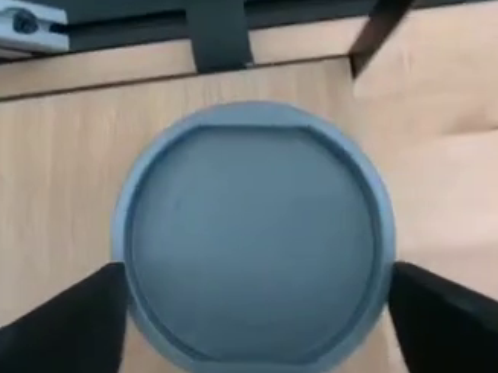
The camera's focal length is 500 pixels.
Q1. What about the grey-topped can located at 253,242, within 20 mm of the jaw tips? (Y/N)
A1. Y

